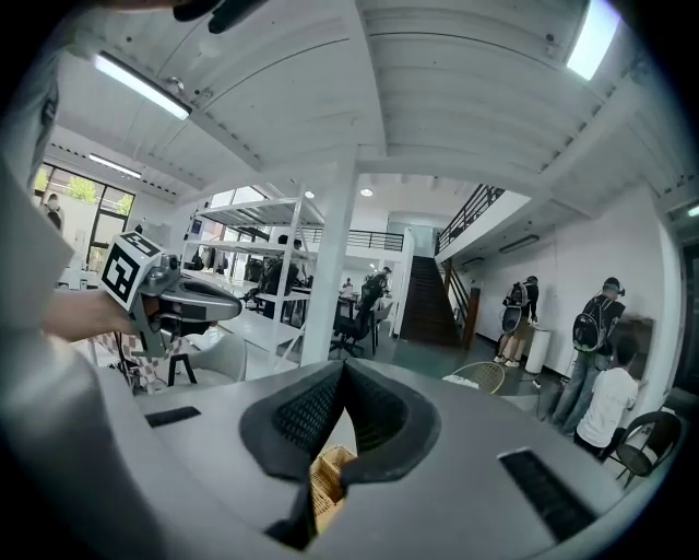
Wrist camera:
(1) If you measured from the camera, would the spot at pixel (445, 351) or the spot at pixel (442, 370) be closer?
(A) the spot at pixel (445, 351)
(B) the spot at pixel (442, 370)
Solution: B
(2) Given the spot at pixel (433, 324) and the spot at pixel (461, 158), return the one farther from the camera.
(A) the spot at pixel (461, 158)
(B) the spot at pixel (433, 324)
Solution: B
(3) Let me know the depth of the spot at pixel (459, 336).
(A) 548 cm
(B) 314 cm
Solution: B
